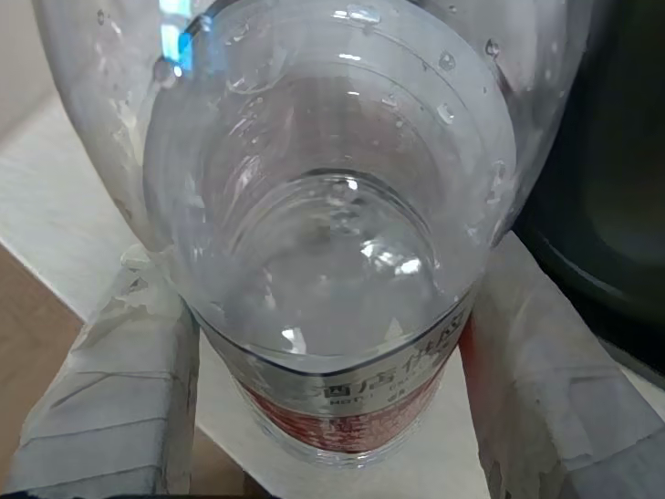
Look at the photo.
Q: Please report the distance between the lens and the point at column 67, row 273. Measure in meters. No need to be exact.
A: 0.30
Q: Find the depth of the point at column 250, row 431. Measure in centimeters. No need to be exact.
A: 28
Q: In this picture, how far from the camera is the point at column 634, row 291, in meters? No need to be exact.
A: 0.25
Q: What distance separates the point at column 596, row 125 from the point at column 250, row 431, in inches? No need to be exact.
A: 8
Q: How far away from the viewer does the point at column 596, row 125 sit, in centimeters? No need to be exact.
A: 21
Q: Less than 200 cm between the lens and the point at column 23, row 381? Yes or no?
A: Yes.
